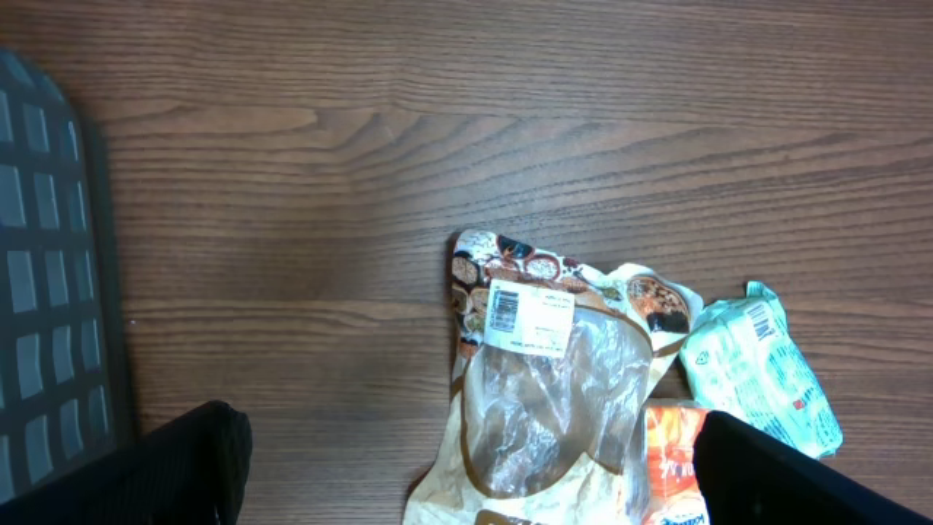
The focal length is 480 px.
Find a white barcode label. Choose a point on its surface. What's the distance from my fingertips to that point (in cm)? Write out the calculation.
Where the fingertips would meet: pixel (464, 431), depth: about 9.5 cm
White barcode label: pixel (529, 311), depth: about 27.0 cm
Ahead = object depth - fingertip depth = 27.0 - 9.5 = 17.5 cm
Right of the fingertips: about 3.6 cm
Down from the fingertips: about -0.7 cm
Distance = sqrt(ahead^2 + right^2 + down^2) = sqrt(17.5^2 + 3.6^2 + (-0.7)^2) = 17.9 cm
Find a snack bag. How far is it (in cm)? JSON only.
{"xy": [750, 374], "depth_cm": 31.3}
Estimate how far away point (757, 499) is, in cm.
7.8
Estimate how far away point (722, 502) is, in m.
0.09
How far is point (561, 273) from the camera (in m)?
0.28
